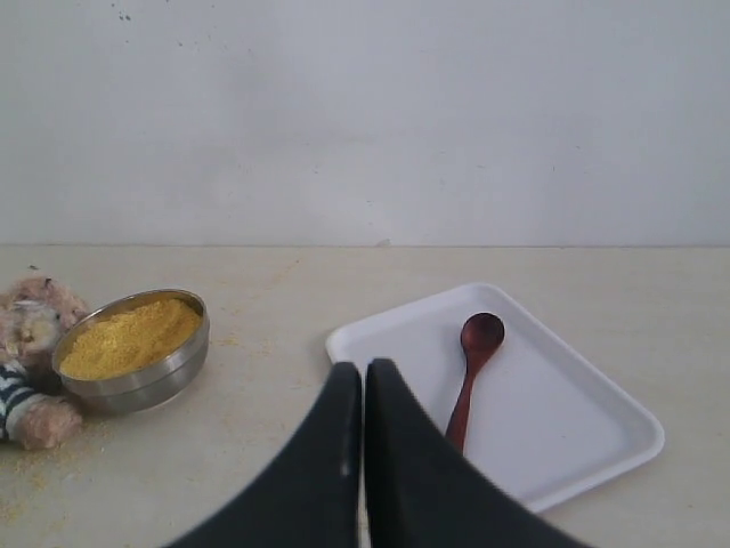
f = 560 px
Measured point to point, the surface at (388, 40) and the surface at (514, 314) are 12.6 inches apart.
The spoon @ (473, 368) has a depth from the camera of 19.9 inches.
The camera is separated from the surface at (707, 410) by 17.4 inches.
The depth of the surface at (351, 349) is 22.3 inches.
